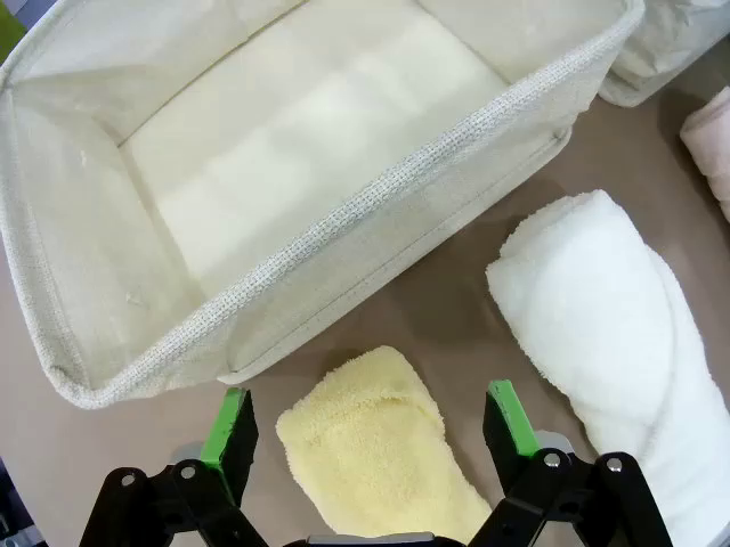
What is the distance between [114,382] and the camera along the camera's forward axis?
0.118 metres

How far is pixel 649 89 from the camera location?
0.223 metres

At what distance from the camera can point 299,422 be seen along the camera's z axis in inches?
7.13

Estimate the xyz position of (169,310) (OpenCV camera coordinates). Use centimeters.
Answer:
(-10.8, 1.7, 21.2)

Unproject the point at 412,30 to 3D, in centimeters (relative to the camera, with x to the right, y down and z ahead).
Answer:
(3.4, -17.5, 25.2)

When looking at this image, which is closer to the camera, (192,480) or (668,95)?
(192,480)

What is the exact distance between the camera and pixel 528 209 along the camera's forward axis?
232 mm

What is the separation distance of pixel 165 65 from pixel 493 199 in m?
0.229

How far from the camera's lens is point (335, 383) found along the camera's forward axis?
0.181 metres

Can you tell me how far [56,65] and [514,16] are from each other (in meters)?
0.264

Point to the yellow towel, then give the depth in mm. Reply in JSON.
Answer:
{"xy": [370, 456], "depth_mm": 168}

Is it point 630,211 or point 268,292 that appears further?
point 630,211

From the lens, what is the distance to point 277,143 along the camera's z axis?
253 millimetres

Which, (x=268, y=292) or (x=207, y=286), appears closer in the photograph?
(x=268, y=292)

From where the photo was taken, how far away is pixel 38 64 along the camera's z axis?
161 mm

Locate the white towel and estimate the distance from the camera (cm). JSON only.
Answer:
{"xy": [616, 331], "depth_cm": 15.6}

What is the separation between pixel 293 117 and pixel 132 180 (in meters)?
0.126

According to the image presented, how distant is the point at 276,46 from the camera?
0.262 meters

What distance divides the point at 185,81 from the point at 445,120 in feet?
0.608
